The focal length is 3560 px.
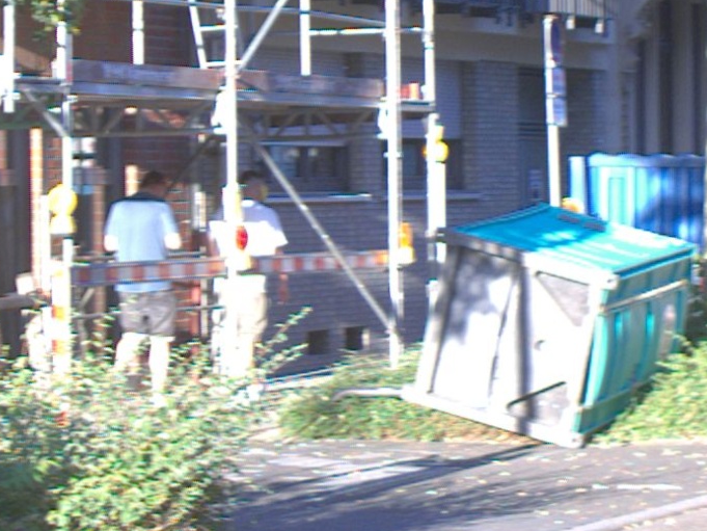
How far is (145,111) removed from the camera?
1123 inches

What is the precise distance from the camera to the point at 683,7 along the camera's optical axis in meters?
39.9

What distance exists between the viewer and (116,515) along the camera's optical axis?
533 inches

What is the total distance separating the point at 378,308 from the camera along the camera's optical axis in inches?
1280

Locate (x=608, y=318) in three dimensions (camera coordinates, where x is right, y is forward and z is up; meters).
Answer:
(1.58, 22.18, -0.32)

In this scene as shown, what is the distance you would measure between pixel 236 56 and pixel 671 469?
9614mm

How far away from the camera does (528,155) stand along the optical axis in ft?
119

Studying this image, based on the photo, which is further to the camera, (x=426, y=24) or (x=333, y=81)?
(x=333, y=81)

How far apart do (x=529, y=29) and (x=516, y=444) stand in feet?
42.0

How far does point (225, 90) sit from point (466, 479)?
5638mm

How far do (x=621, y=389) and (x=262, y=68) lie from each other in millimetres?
8761

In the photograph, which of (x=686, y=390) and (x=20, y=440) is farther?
(x=686, y=390)

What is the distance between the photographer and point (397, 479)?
66.1 feet

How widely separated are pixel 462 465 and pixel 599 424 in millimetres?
1349

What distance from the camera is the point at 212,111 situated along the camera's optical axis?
92.0 ft

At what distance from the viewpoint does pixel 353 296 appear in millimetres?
32031

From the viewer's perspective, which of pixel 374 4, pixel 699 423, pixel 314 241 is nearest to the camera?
pixel 699 423

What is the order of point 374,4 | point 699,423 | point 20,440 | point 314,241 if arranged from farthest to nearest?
1. point 374,4
2. point 314,241
3. point 699,423
4. point 20,440

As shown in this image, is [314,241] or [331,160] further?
[331,160]

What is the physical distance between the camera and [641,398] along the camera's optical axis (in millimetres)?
22628

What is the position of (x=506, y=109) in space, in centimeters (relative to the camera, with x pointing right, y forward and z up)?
(152, 3561, 155)

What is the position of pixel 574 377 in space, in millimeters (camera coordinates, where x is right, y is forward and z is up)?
(1373, 22256, -688)

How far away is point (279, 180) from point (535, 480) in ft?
23.1
